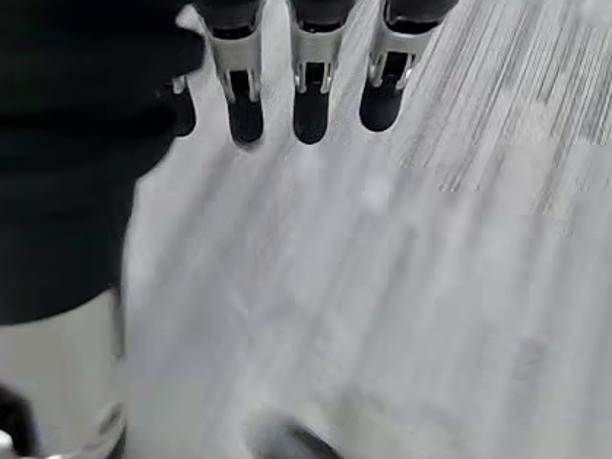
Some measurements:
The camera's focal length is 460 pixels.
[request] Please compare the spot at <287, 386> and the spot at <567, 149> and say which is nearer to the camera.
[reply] Should be the spot at <287, 386>.
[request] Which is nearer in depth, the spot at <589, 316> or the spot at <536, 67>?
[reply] The nearer one is the spot at <589, 316>.
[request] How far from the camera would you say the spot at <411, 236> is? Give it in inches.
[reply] I'd say 24.7 inches.
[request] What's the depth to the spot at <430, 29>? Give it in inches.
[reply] Maybe 3.5 inches.
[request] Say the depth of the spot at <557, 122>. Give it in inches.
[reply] Around 27.0 inches.
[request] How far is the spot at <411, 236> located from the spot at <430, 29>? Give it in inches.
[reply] They're about 21.8 inches apart.
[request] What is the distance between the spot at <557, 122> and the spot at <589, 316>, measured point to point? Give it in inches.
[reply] Around 10.7 inches.
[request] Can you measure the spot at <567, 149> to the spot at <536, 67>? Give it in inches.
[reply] About 5.3 inches apart.
